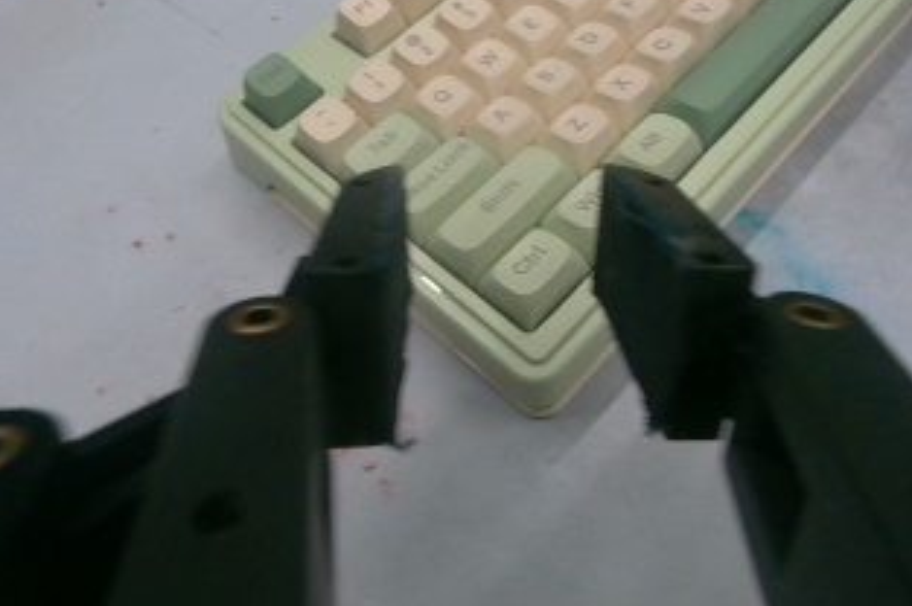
[INFO] camera-to-Ctrl key located at x=531, y=281 distance (inches): 5.8
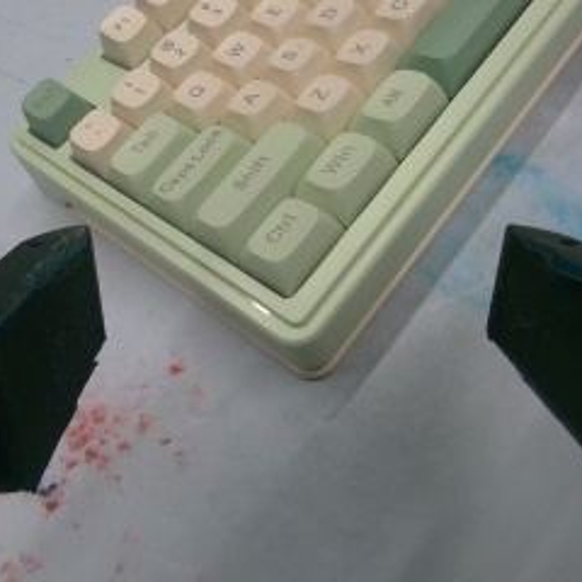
[INFO] camera-to-Ctrl key located at x=299, y=231 distance (inches): 5.0
